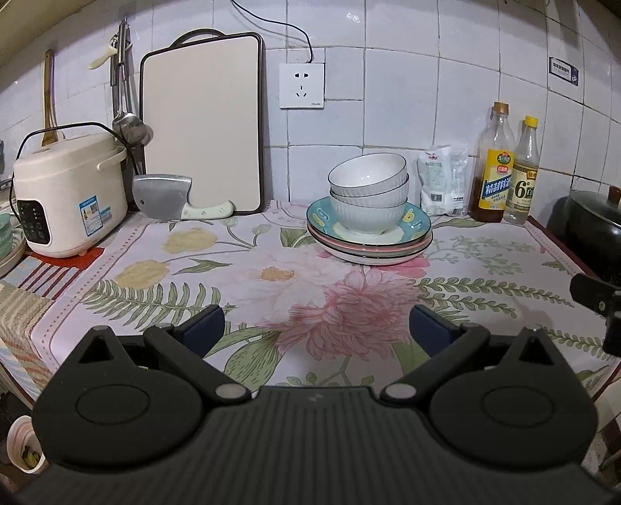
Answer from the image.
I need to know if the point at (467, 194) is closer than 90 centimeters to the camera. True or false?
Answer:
true
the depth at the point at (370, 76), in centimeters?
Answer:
49.0
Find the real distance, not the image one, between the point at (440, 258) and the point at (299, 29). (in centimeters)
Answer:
48.9
